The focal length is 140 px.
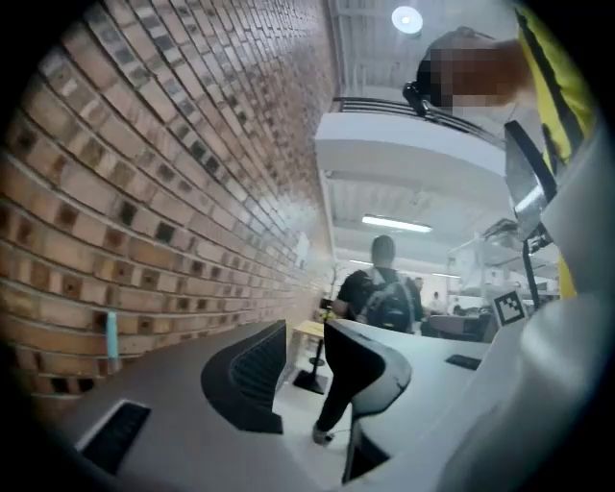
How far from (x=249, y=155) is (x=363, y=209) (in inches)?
102.44

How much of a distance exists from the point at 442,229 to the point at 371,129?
8.830 feet

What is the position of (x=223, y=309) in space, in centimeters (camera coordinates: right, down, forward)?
(-33.0, 25.0, 49.6)

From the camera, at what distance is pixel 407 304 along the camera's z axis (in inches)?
28.92

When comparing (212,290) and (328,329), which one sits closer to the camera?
(328,329)

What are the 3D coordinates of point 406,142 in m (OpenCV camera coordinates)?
(0.881, -0.921, 0.971)

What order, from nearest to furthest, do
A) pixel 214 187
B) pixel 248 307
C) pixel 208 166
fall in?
pixel 208 166 < pixel 214 187 < pixel 248 307

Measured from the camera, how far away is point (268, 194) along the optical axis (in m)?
0.699

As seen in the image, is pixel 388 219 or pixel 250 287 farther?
pixel 388 219

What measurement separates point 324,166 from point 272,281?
1.304 meters

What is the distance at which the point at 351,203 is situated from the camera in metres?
2.634

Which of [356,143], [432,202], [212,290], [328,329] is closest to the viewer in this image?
[328,329]

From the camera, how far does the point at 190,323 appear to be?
35.4cm

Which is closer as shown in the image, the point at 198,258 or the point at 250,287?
the point at 198,258

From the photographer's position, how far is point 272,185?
71.6cm

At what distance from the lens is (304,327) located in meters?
1.640

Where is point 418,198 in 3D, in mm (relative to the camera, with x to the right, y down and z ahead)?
(1833, -794, 1989)

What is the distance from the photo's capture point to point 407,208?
227.1cm

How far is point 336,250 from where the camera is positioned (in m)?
4.600

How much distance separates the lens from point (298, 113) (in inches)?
31.62

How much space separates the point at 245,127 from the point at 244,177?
0.202 meters

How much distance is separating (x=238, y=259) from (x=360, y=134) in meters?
1.451

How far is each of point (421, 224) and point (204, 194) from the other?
104.03 inches
